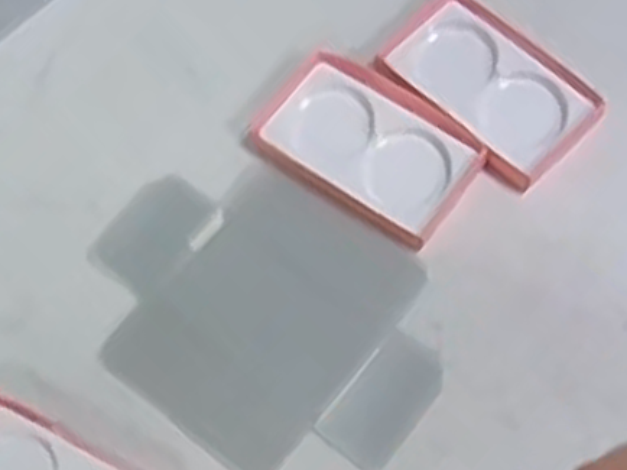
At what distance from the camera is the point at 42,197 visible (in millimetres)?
742

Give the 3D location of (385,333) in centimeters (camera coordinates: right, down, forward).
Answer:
(4.6, 6.3, 69.5)

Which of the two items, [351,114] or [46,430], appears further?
[351,114]

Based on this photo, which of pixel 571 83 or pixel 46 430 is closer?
pixel 46 430

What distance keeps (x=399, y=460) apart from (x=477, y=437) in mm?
50

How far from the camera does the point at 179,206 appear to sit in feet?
2.456

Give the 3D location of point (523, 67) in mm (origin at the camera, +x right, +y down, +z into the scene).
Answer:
(148, -118, 752)

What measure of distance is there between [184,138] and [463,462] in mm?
295

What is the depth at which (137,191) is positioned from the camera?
2.466 feet

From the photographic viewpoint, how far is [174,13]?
77.8 cm

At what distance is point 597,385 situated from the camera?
67.0 cm

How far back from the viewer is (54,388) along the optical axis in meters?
0.708

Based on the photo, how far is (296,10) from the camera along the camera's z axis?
2.570 ft

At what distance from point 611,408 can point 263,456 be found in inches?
8.61

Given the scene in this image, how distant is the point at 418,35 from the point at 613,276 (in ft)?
0.721

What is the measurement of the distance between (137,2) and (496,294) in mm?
330

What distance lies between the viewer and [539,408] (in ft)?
2.172

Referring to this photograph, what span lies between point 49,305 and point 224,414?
0.140 m

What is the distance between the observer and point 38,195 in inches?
29.22

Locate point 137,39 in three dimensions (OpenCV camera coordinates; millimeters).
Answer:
(-125, -139, 776)
